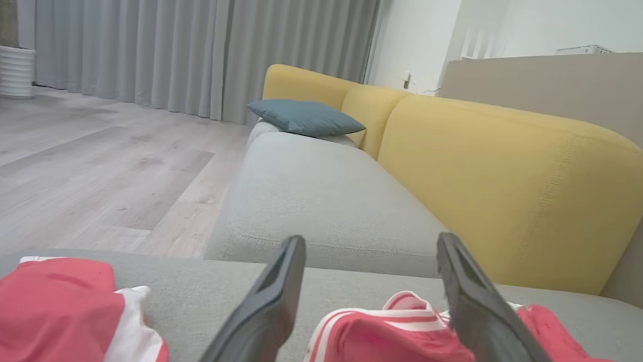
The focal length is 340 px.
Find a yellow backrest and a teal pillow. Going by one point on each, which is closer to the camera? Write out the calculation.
Yellow backrest: at (531, 181), depth: about 69.7 cm
Teal pillow: at (312, 119), depth: about 167.3 cm
Depths: 69.7 < 167.3
Closer: yellow backrest
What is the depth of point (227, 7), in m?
3.092
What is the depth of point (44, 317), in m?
0.211
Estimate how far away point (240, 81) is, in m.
3.378
